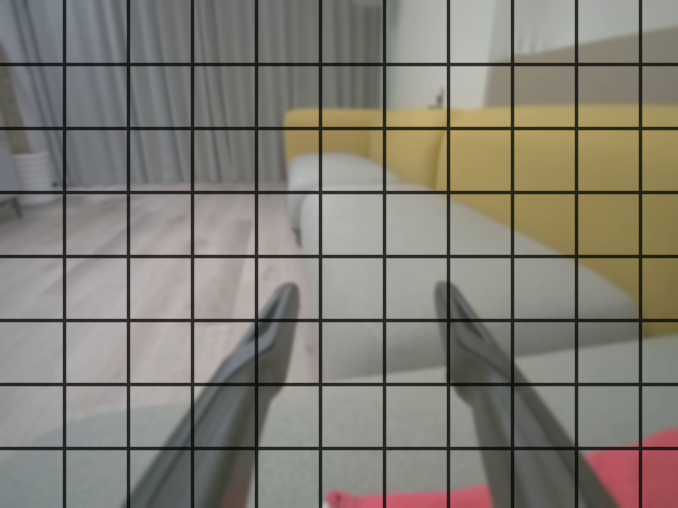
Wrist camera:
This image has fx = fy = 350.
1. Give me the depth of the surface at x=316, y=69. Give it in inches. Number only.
129
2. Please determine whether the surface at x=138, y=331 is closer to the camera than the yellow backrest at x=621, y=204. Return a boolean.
False
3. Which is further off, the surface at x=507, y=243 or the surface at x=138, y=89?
surface at x=138, y=89
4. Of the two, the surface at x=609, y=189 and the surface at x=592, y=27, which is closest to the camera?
surface at x=609, y=189
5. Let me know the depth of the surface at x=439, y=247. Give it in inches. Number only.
29
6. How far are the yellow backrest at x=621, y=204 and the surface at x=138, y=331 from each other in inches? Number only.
52
